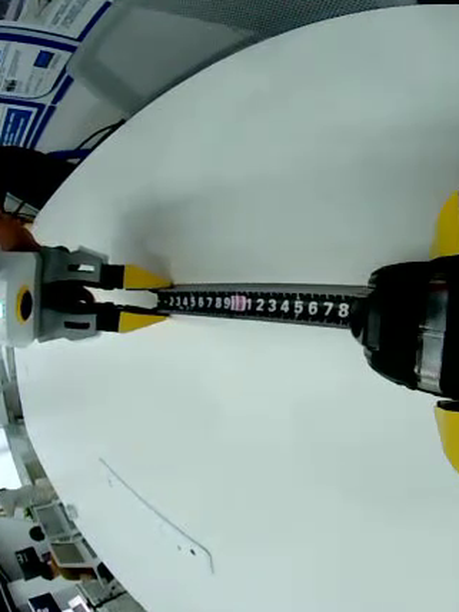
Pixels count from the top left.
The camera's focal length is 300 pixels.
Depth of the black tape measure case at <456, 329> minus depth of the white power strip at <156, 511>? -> -0.285 meters
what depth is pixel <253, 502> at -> 0.232 meters
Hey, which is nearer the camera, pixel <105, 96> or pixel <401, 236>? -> pixel <401, 236>
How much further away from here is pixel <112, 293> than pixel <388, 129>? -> 0.243 meters
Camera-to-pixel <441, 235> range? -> 0.084 meters
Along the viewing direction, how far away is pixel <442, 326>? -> 0.077 meters
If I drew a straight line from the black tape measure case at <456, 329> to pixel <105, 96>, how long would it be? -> 0.576 meters
